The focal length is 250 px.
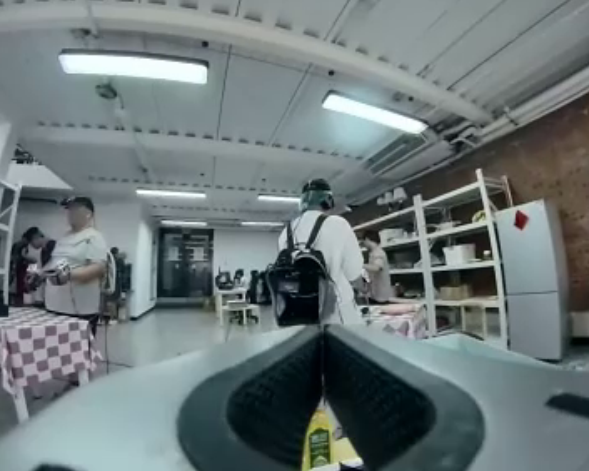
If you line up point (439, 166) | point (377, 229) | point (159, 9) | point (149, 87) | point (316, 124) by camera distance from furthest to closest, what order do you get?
1. point (377, 229)
2. point (439, 166)
3. point (316, 124)
4. point (149, 87)
5. point (159, 9)

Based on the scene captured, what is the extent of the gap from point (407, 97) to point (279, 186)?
3.190m

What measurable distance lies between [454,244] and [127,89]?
4481 millimetres

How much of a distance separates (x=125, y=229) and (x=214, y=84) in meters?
3.921

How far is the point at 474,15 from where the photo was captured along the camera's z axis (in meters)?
1.223

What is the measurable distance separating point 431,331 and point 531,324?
48.91 inches

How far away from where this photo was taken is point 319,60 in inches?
67.59

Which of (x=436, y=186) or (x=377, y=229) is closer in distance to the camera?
(x=436, y=186)

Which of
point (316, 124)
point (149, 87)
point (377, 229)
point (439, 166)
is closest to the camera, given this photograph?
point (149, 87)

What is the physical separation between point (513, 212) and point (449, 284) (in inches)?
60.93

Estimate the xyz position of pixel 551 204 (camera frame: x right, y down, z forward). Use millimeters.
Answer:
(2486, -214, 1727)

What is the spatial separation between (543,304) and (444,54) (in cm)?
253.4

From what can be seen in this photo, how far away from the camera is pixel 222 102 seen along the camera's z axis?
2509mm

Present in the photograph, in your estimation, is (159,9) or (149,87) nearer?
(159,9)

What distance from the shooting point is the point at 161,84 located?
2122mm

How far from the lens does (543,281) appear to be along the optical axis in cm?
169.0

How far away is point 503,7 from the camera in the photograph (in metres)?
1.070

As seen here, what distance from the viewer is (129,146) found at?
302.2cm

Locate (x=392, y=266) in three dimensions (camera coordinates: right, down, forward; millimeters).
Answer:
(1516, 506, 3744)

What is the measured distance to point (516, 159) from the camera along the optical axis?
2.280 m

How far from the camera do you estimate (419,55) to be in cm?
175.9

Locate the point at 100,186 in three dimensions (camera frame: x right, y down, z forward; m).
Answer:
(-3.840, -0.854, 4.307)
